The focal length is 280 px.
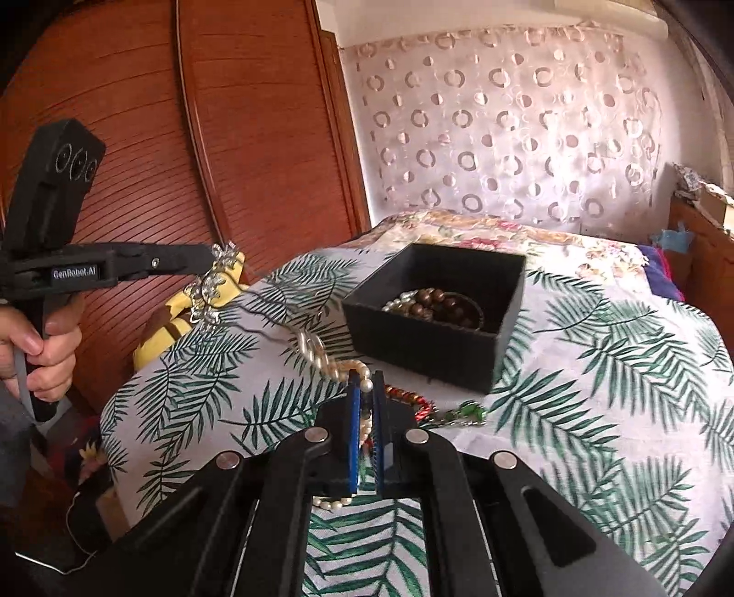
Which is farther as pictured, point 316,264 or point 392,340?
point 316,264

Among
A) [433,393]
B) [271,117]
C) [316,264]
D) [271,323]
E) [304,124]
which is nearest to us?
[433,393]

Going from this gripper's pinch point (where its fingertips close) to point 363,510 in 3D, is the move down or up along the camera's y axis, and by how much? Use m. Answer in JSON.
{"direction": "down", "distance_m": 0.081}

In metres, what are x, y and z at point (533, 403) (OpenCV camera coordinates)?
(0.120, 0.067, 0.169)

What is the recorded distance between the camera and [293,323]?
319mm

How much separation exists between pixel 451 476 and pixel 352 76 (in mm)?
2541

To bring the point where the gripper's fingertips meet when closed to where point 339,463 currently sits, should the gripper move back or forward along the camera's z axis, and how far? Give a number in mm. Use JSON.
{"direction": "back", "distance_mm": 57}

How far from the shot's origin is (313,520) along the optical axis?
5.22 inches

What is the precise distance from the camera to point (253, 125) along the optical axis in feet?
2.666

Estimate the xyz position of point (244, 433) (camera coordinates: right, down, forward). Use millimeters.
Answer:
(-98, 99, 196)

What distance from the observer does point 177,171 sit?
0.661 m

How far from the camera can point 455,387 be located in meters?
0.200

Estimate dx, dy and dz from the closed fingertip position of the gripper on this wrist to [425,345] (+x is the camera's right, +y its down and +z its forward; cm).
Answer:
(4.1, -1.1, 6.7)

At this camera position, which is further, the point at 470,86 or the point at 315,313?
the point at 470,86

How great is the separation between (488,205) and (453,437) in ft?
6.720

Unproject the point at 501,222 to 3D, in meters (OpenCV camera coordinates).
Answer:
(0.665, -0.427, 1.226)

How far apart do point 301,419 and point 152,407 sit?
0.189 meters

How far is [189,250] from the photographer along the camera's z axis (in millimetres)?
148

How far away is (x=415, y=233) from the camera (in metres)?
1.239

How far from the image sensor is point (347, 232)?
4.589 feet

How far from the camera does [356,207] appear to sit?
1394 millimetres

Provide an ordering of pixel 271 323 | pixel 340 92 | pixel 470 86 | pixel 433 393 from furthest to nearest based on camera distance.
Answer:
pixel 340 92
pixel 470 86
pixel 271 323
pixel 433 393

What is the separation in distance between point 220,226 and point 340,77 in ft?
5.858

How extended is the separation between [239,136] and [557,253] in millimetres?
1284

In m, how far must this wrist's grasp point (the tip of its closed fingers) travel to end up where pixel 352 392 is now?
0.030

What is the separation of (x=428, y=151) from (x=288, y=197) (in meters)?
1.329

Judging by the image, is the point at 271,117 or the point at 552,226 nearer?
the point at 271,117
